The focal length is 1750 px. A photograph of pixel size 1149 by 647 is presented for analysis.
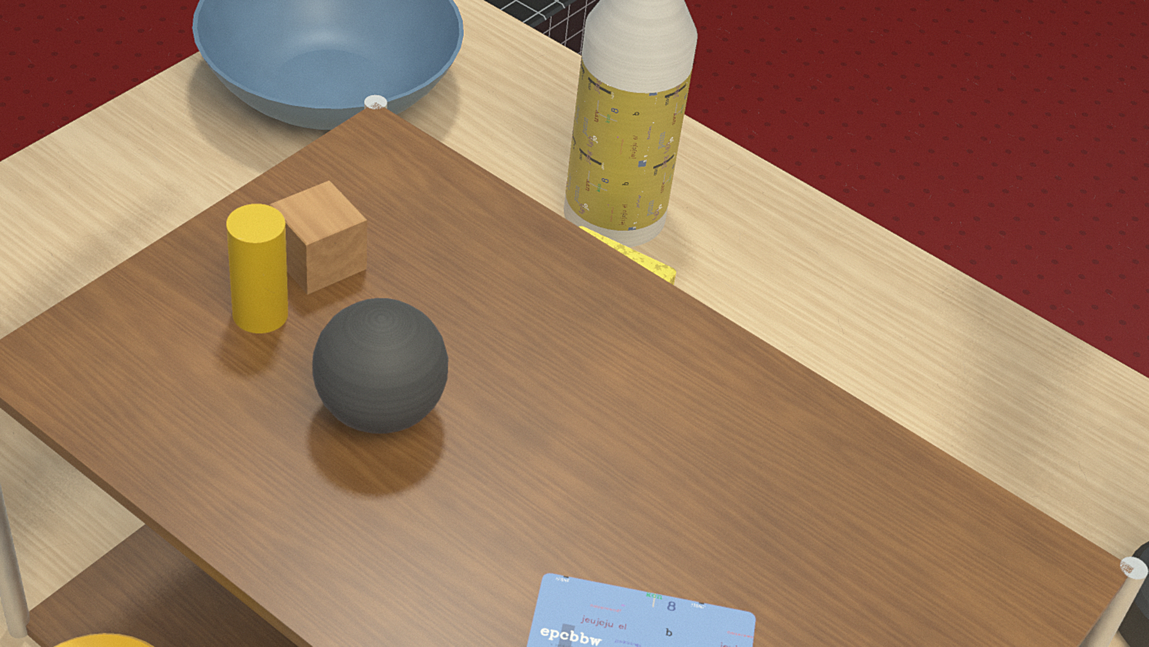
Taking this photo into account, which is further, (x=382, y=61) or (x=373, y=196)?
(x=382, y=61)

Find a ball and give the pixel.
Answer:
[380,365]

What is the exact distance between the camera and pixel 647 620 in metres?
0.686

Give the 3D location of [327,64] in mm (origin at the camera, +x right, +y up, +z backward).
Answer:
(-174, 182, -1226)

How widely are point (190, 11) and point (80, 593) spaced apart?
1909 millimetres

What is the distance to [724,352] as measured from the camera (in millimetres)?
794

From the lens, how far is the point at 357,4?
1.247 meters

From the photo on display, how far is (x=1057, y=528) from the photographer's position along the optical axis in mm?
739

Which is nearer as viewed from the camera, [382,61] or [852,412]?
[852,412]

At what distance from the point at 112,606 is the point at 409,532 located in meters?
0.257

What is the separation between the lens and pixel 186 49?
260.4cm

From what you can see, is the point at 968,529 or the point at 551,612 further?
the point at 968,529

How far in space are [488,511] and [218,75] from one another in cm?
51.7

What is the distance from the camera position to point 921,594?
0.708 metres

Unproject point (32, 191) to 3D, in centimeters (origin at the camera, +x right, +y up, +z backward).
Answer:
(-34.6, 8.4, -111.3)

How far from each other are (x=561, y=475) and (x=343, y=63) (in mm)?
574

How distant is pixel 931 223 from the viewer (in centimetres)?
248.3

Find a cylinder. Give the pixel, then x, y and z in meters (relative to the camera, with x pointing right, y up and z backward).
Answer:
[258,268], at (-0.135, 0.024, -0.747)

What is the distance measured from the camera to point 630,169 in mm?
1080
